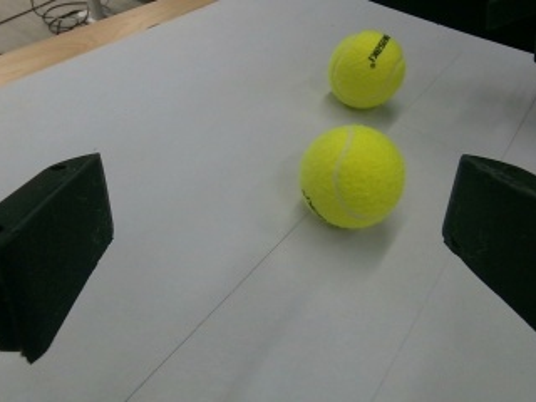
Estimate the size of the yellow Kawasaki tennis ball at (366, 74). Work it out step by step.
True size ≈ 6.4 cm
Endpoints: (366, 30), (366, 108)
Size in pixels = 108 - 30 = 78 px
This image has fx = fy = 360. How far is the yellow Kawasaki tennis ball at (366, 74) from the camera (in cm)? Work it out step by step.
Depth = focal length · true size / size in pixels = 360 · 6.4 / 78 = 29.5 cm
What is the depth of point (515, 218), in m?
0.072
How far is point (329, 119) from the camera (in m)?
0.330
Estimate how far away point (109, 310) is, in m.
0.199
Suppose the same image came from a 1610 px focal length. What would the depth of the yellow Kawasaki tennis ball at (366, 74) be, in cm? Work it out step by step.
Depth = focal length · true size / size in pixels = 1610 · 6.4 / 78 = 132.1 cm
